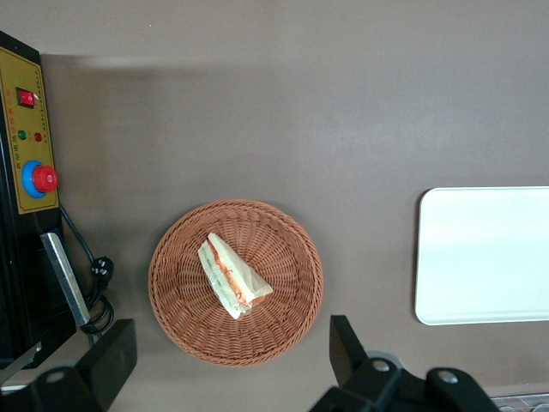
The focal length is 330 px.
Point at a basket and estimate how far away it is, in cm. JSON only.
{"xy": [171, 301], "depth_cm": 58.3}
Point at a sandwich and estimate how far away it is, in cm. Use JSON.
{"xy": [232, 275], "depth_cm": 51.4}
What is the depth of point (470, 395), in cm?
9.1
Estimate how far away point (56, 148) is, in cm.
56.7
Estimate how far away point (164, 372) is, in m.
0.63
